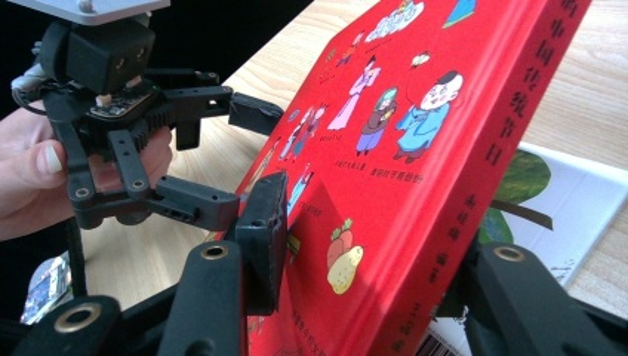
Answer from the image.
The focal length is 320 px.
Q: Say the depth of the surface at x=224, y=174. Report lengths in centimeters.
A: 28.4
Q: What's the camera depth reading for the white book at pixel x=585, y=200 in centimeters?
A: 14.5
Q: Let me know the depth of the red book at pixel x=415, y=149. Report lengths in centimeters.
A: 6.9
